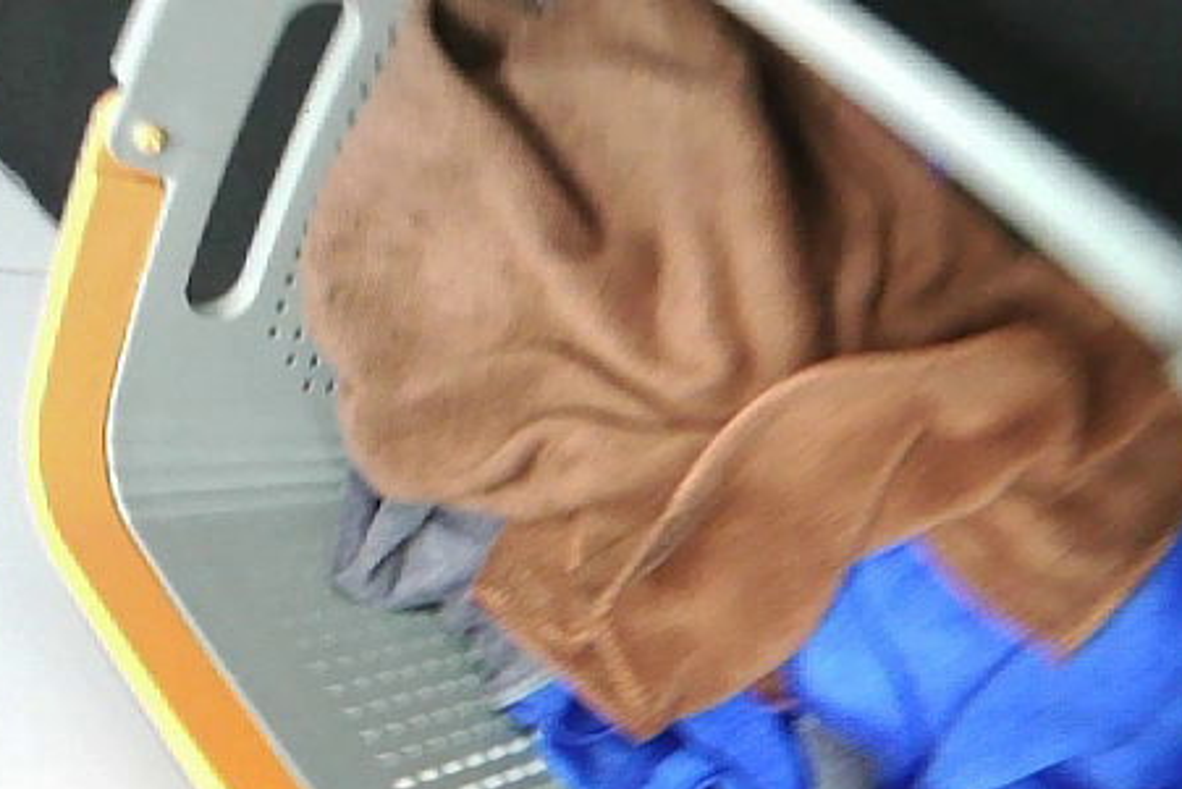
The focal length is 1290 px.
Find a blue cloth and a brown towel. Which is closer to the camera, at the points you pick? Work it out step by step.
Blue cloth: pixel (1109, 766), depth ~ 32.3 cm
Brown towel: pixel (648, 307), depth ~ 36.9 cm
Depths: 32.3 < 36.9
Closer: blue cloth
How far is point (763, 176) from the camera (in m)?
0.344
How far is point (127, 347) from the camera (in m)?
0.410
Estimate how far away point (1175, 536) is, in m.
0.308
